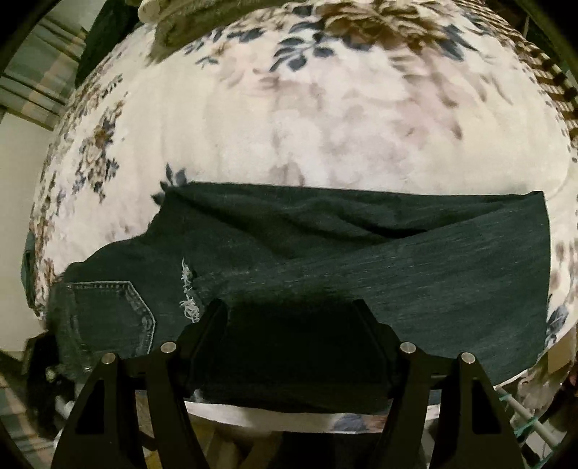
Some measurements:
Query: is the floral bedspread near (289,108) behind point (374,355) depth-wise
Reply YES or NO.
Result: YES
Query: What's the spatial distance between the floral bedspread near (289,108) and point (440,134)? Answer in cm. A rough figure will do.
Result: approx. 13 centimetres
Query: In this picture, how far from the camera is point (314,163)? Answer in cm. A rough figure will do.
Result: approx. 15 centimetres
Query: Estimate the distance from the camera to point (266,286). Answer in cm. A rough figure will do.
Result: approx. 15 centimetres
Query: How far off is point (139,245) from whoever took this picture? Answer in cm. A rough figure will do.
Result: approx. 19 centimetres
Query: Check whether the distance from the camera to point (340,318) exceeds 20 centimetres. Reply YES or NO.
Result: NO
Query: Guess how far point (454,176) is from the lens. Answer in cm. A rough figure will do.
Result: approx. 13 centimetres
Query: Give me the range from the camera to point (440,134). Answer in cm. A rough figure will do.
Result: approx. 13 centimetres
